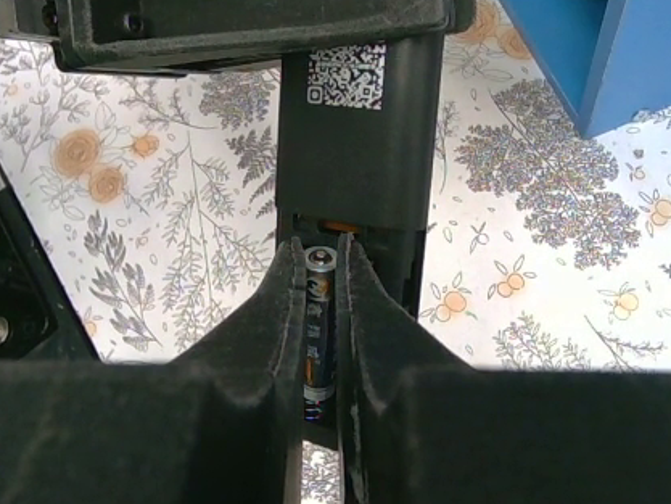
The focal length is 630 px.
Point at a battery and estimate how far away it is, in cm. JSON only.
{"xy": [321, 258], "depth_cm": 14.7}
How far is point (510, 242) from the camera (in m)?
0.374
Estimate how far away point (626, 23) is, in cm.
28.4
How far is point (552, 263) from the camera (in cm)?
36.3
